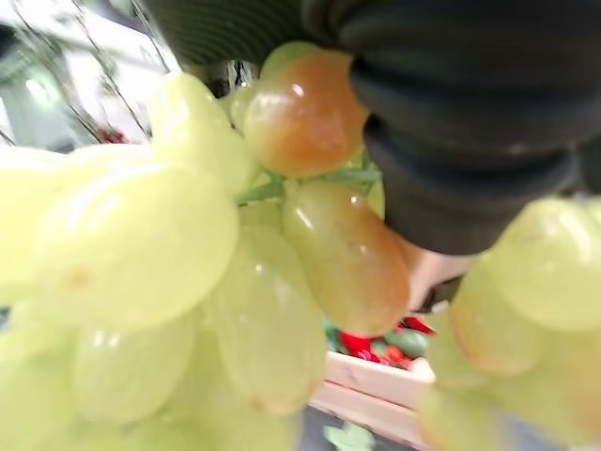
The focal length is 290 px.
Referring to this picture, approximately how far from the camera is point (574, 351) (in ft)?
0.265

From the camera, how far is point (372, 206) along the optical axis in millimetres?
85

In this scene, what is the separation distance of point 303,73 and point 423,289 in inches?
2.60

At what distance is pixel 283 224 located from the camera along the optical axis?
0.279 feet

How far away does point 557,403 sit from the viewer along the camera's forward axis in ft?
0.265

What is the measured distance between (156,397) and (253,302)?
0.034 m

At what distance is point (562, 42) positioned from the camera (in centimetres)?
4.2

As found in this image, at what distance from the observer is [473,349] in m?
0.090

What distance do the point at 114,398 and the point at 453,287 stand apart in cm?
9.4

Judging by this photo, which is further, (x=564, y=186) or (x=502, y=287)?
(x=502, y=287)

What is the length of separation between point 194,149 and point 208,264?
0.105ft

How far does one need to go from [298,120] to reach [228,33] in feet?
0.101

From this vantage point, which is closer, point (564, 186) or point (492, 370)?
point (564, 186)

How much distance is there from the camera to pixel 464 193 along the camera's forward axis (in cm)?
6.1

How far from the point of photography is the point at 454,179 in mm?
61

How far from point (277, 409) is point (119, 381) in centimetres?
4.0

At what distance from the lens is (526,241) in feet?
0.271

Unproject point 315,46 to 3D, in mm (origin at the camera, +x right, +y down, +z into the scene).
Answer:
(2, -49, 73)

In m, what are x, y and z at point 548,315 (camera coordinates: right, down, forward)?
(0.067, 0.020, 0.082)

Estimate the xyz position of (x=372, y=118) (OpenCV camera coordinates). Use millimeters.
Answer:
(16, -30, 71)
